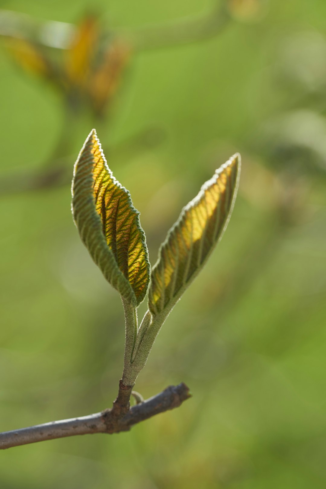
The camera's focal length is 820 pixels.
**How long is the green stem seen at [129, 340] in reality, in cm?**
Approximately 2.0 cm.

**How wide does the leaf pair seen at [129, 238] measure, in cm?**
Approximately 4.4 cm.

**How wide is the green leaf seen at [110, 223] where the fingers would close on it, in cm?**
Approximately 1.5 cm.

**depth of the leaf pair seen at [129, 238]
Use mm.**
Approximately 209 mm.

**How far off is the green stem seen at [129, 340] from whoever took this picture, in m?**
Approximately 0.206 m.

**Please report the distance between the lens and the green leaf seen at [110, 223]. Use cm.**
Approximately 20.9 cm.

